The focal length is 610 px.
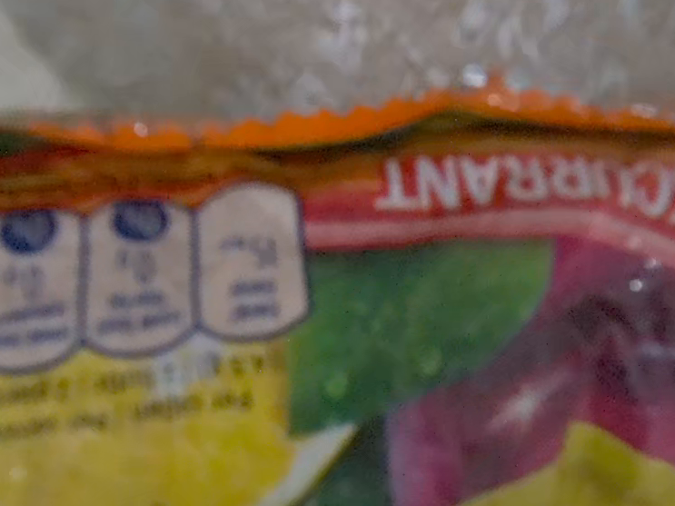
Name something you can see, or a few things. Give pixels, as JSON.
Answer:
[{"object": "orange packet", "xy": [383, 398]}]

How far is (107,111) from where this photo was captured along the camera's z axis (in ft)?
0.277

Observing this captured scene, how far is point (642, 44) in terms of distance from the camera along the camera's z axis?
0.302ft

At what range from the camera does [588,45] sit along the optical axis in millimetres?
91

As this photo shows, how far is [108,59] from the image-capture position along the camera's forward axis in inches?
3.30

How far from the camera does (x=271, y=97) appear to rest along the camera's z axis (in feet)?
0.285

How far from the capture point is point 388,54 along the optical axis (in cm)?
8.8

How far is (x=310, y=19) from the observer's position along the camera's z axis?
3.39 inches
